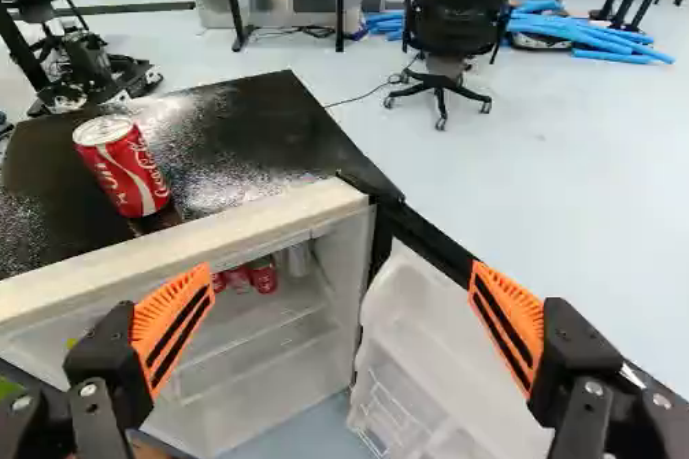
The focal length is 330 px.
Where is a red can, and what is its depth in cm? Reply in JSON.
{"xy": [110, 144], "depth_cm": 31.0}
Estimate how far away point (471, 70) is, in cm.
249.0
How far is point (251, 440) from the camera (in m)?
0.875
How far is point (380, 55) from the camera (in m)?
2.702
